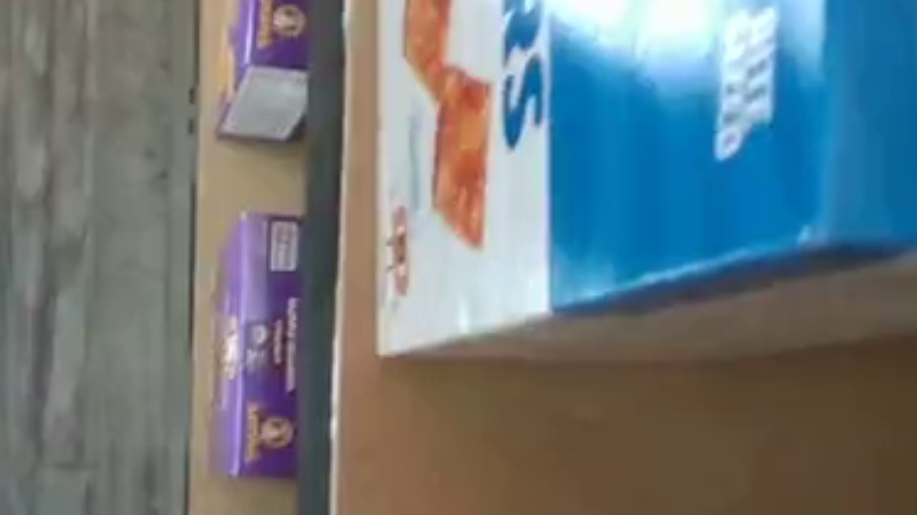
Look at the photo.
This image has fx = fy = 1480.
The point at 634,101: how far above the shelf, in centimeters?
~16.5 cm
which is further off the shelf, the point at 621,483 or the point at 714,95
The point at 714,95
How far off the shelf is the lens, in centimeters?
~32.3 cm
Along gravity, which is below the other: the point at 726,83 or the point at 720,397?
The point at 720,397
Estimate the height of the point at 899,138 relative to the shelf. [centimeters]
~21.3 cm
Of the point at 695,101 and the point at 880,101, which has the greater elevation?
The point at 880,101
